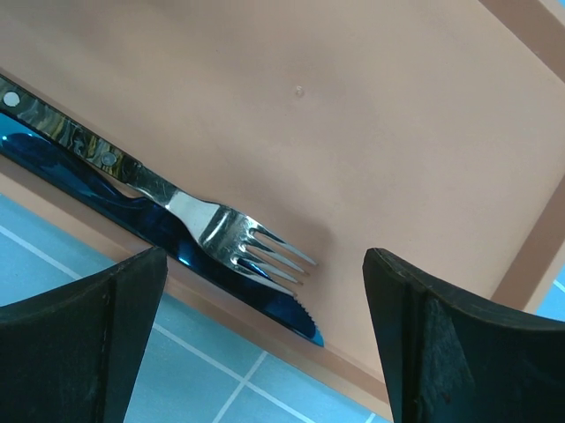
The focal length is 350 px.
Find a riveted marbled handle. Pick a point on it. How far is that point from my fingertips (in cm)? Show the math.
Where the fingertips would meet: at (264, 253), depth: about 14.9 cm
Riveted marbled handle: at (20, 105), depth: about 14.5 cm
Ahead = object depth - fingertip depth = 14.5 - 14.9 = -0.4 cm
Right of the fingertips: about -10.3 cm
Down from the fingertips: about -6.3 cm
Distance = sqrt(ahead^2 + right^2 + down^2) = sqrt((-0.4)^2 + (-10.3)^2 + (-6.3)^2) = 12.1 cm
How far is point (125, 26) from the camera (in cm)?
16.1
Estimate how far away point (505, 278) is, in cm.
20.4
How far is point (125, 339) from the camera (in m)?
0.11
